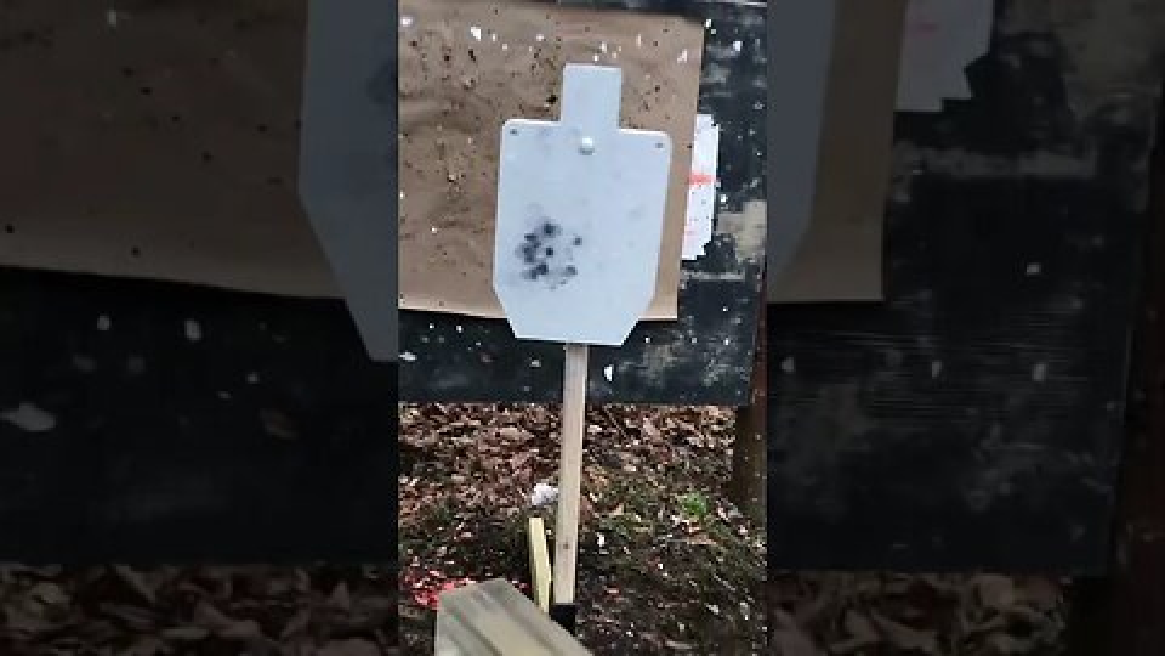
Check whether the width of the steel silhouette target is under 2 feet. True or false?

True

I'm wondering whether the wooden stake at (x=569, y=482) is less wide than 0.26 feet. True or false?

True

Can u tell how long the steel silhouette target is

Approx. 1.6 feet

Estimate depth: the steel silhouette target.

Approx. 10.7 feet

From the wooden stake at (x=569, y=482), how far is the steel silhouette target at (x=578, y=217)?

Approx. 1.7 feet

